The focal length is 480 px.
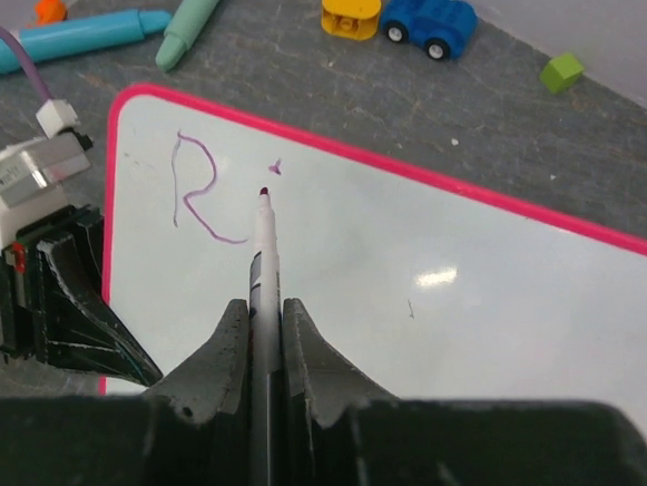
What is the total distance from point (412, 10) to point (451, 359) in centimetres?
40.7

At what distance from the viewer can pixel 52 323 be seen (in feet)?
0.979

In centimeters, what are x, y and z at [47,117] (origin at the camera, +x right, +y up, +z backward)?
(-17.1, 7.8, -28.3)

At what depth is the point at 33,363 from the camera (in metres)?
0.413

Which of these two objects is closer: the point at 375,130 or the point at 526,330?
the point at 526,330

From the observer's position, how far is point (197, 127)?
242 millimetres

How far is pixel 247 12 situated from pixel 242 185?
39.1cm

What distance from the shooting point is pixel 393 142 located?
0.501 m

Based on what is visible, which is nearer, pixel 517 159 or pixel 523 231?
pixel 523 231

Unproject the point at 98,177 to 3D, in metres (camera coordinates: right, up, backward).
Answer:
(-0.233, 0.068, -0.478)

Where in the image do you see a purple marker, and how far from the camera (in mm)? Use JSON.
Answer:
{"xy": [264, 248], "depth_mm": 161}

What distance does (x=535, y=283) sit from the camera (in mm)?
231

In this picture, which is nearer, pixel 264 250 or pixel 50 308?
pixel 264 250

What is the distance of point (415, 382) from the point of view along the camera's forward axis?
268 mm

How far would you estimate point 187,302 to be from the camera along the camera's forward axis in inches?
11.35

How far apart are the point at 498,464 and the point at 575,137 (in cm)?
54.2

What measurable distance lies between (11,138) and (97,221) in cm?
28.5

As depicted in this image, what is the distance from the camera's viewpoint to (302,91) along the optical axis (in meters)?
0.520
